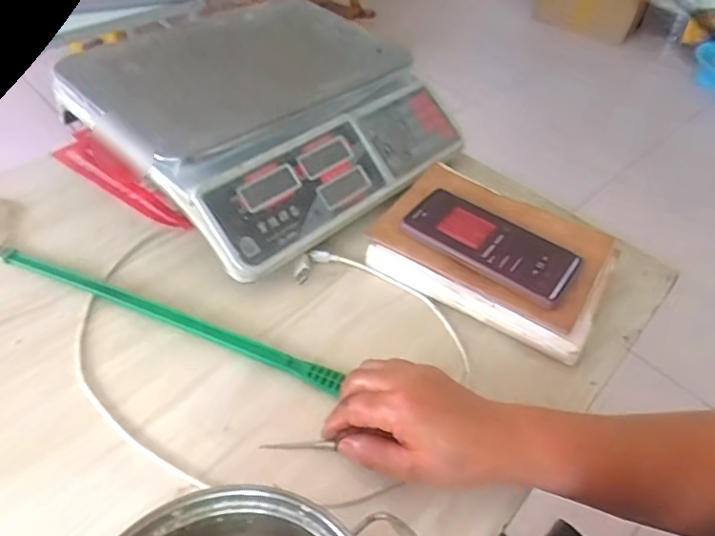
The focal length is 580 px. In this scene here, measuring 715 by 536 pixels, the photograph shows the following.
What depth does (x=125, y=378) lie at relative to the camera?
462mm

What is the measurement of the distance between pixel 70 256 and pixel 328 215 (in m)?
0.244

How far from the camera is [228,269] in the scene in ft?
1.696

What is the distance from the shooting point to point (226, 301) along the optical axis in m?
0.527

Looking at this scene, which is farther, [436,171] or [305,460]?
[436,171]

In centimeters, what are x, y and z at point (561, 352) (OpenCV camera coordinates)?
(17.0, 7.1, 47.7)

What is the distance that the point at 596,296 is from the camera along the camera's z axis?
51.6 centimetres

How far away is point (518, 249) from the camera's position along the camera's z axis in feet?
1.741

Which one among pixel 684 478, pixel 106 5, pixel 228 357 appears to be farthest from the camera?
pixel 106 5

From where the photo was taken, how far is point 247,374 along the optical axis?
46.5 cm

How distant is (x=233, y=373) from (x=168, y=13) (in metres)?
1.424

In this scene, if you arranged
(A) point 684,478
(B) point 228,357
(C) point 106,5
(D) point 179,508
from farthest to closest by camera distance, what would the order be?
1. (C) point 106,5
2. (B) point 228,357
3. (A) point 684,478
4. (D) point 179,508

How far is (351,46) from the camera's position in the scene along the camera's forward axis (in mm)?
656

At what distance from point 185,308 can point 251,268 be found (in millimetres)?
73

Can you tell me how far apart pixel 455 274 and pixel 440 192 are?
11.1 cm

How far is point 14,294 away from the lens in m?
0.515

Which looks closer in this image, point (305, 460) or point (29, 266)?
point (305, 460)

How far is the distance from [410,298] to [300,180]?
0.154m

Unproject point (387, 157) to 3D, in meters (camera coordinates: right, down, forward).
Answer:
(0.032, -0.118, 0.613)

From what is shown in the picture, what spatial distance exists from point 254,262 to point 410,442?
216 millimetres

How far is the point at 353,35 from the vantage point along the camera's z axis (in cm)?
66.4

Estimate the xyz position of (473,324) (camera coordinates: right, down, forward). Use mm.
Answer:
(104, 50, 516)
